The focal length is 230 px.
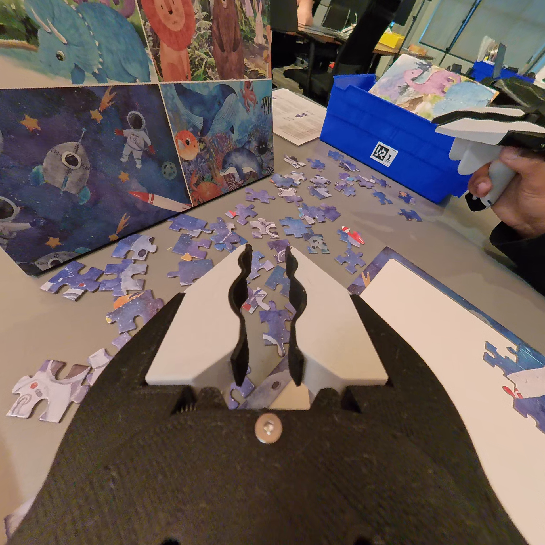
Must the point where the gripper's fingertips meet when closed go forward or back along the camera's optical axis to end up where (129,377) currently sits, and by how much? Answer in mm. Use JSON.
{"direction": "back", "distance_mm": 89}

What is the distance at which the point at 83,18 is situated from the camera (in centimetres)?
14.7

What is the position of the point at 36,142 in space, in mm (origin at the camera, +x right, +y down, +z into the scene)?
(-155, -86, 150)

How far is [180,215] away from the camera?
0.252m

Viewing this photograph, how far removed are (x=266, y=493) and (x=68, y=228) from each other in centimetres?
22.4

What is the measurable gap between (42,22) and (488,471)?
1.356 feet

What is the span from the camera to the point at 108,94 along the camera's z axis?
16.9 cm

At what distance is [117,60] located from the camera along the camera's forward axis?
16.7 cm

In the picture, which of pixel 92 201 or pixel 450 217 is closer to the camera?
pixel 92 201

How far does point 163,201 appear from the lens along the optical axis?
0.760 ft

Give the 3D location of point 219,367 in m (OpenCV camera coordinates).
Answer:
(-0.016, 0.028, 0.067)

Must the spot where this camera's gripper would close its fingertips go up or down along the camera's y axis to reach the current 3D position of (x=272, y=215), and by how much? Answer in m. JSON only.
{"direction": "up", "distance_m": 0.058}

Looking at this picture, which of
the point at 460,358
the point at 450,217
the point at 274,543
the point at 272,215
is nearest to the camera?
the point at 274,543

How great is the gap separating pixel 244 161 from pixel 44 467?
0.314 m

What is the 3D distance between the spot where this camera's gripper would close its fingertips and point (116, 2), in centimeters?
20.0

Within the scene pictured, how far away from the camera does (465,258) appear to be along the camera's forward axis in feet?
1.084

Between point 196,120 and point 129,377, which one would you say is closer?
point 129,377

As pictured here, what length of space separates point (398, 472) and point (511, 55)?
6.842m

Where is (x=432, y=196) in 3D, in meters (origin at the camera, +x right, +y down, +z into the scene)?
(0.289, -0.138, 0.414)

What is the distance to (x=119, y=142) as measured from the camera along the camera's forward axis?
18.6cm

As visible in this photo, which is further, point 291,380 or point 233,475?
point 291,380

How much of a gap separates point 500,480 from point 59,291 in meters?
0.352

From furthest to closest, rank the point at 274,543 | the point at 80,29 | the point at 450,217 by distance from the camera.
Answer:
the point at 450,217, the point at 80,29, the point at 274,543

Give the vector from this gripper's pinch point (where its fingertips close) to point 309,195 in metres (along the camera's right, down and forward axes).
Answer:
(0.055, -0.101, 0.188)

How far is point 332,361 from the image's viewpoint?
0.069 metres

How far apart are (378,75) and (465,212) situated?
513.3 cm

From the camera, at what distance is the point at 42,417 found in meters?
0.129
